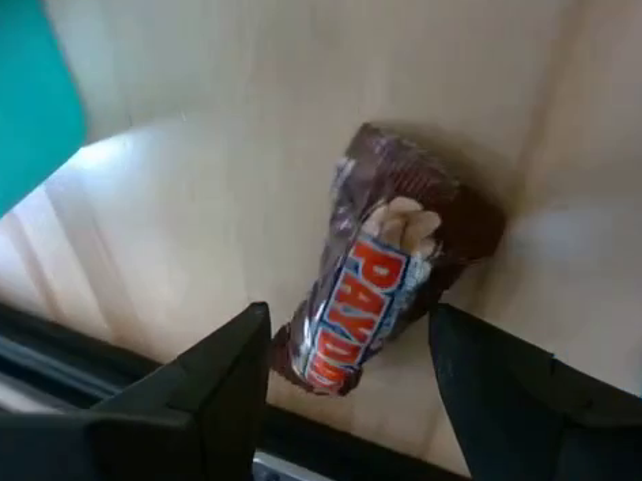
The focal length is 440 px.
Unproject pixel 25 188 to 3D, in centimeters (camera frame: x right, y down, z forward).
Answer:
(-8.3, -1.5, 12.1)

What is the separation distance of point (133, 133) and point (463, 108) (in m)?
0.099

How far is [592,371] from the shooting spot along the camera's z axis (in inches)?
5.06

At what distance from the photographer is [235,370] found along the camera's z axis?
7.4 centimetres

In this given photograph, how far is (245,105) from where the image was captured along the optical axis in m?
0.118

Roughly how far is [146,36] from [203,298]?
0.320ft

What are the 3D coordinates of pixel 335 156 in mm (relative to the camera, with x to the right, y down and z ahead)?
(4, -22, 117)

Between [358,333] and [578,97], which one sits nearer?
[578,97]

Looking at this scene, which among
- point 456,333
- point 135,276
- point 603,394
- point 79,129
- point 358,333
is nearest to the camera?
point 603,394

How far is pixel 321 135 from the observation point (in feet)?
0.377

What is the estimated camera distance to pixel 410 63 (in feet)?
0.319

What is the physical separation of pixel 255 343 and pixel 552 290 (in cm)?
8.1

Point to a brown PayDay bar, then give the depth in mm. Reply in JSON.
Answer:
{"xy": [382, 290], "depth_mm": 102}

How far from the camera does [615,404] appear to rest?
2.38 inches

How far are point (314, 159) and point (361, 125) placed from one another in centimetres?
1.7

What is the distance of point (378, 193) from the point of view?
97mm

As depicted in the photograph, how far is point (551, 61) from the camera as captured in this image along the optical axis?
8.8 centimetres

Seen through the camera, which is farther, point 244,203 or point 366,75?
point 244,203
